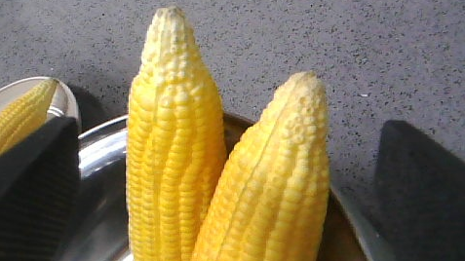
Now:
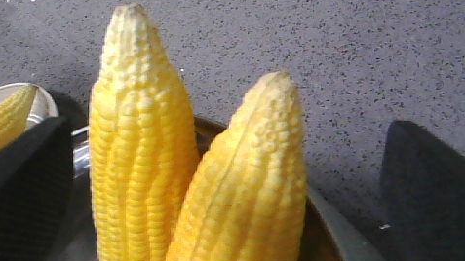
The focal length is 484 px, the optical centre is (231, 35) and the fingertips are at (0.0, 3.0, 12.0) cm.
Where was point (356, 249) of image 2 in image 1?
[371, 239]
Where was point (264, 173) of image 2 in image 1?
[293, 163]
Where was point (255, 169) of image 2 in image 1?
[285, 159]
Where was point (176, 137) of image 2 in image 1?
[208, 129]
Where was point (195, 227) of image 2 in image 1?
[228, 210]
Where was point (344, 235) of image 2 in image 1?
[361, 223]
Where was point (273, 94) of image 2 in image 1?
[302, 92]
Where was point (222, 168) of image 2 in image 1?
[254, 157]
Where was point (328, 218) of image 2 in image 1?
[347, 207]
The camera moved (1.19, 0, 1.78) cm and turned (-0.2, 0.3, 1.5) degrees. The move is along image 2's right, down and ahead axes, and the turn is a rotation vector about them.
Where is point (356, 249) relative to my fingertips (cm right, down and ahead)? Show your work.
Match in image 1: (371, 239)
Lens distortion: small
Corrected for the turn = (371, 239) rotated by (0.2, -0.3, -1.5) degrees = (373, 233)
Disparity in x = 373 − 356 = 17 px
Pixels from centre = 373 − 231 = 142 px
Depth = (focal length × move right − pixels from centre × move ahead) / disparity = (484 × 1.19 − 142 × 1.78) / 17 = (575.96 − 252.76) / 17 = 323.2 / 17 = 19.0 cm
Right of the camera = (x − centre x) × depth / focal length = (356 − 231) × 19.0 / 484 = 4.9 cm
Down from the camera = (y − centre y) × depth / focal length = (249 − 35) × 19.0 / 484 = 8.4 cm
Offset = (right, down, depth) − fingertips = (4.9, 8.4, 19.0) − (0.0, 3.0, 12.0) = (4.9, 5.4, 7.0) cm
Would closing now pinch that exact spot? no
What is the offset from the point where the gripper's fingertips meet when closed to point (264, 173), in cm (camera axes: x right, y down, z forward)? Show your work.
Match in image 1: (293, 163)
Lens distortion: small
Corrected for the turn = (293, 163) rotated by (0.2, -0.3, -1.5) degrees = (294, 159)
Disparity in x = 294 − 264 = 30 px
Pixels from centre = 294 − 231 = 63 px
Depth = (focal length × move right − pixels from centre × move ahead) / disparity = (484 × 1.19 − 63 × 1.78) / 30 = (575.96 − 112.14) / 30 = 463.82 / 30 = 15.5 cm
Right of the camera = (x − centre x) × depth / focal length = (264 − 231) × 15.5 / 484 = 1.1 cm
Down from the camera = (y − centre y) × depth / focal length = (173 − 35) × 15.5 / 484 = 4.4 cm
Offset = (right, down, depth) − fingertips = (1.1, 4.4, 15.5) − (0.0, 3.0, 12.0) = (1.1, 1.4, 3.5) cm
Would closing now pinch that exact spot? no
